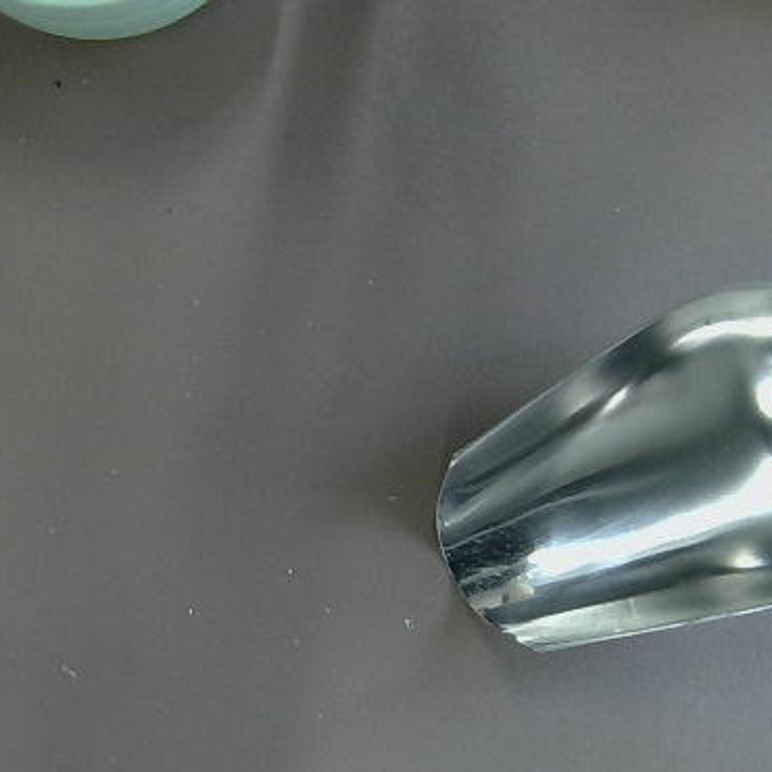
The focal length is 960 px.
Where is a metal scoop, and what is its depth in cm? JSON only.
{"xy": [695, 470], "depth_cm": 30.2}
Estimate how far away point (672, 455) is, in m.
0.303
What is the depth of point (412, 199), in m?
0.344
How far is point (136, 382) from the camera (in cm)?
34.3
